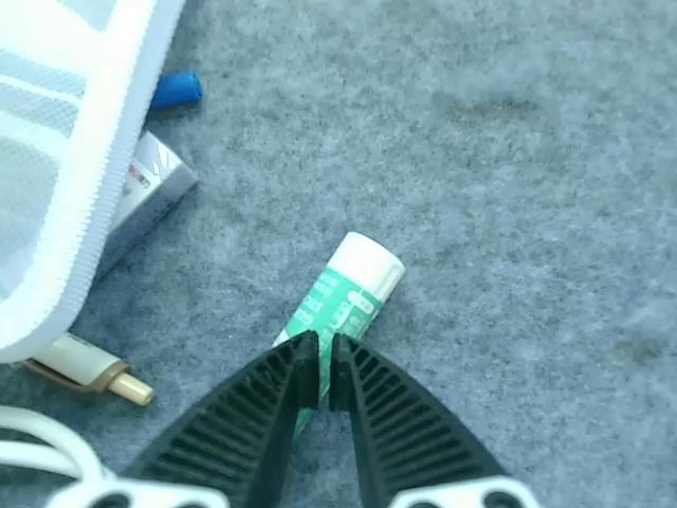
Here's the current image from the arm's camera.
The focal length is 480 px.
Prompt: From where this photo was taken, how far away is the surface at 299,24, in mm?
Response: 165 millimetres.

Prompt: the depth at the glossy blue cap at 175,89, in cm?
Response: 15.2 centimetres.

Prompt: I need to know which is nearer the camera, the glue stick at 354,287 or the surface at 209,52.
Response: The glue stick at 354,287.

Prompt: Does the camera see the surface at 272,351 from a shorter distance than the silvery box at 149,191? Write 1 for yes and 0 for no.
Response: 1

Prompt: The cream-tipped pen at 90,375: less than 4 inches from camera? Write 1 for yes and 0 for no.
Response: 0

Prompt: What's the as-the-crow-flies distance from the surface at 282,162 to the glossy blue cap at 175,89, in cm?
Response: 4.1 centimetres.

